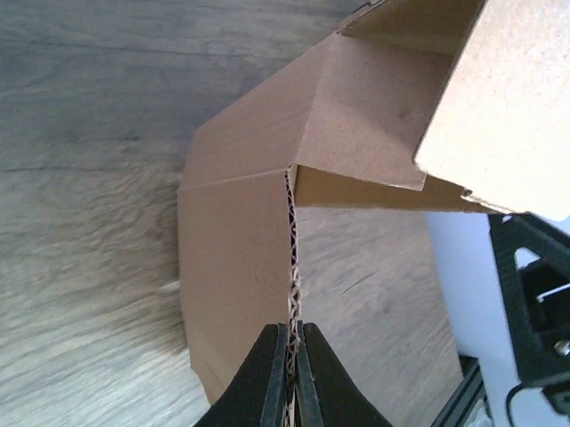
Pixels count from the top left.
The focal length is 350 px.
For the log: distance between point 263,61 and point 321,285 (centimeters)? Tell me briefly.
Straight line: 25.9 centimeters.

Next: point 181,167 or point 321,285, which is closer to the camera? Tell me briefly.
Point 181,167, I think.

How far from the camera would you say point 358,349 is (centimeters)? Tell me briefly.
It's 42.6 centimeters away.

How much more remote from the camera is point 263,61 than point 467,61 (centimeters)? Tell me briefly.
31.4 centimeters more distance.

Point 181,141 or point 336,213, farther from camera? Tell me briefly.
It would be point 336,213.

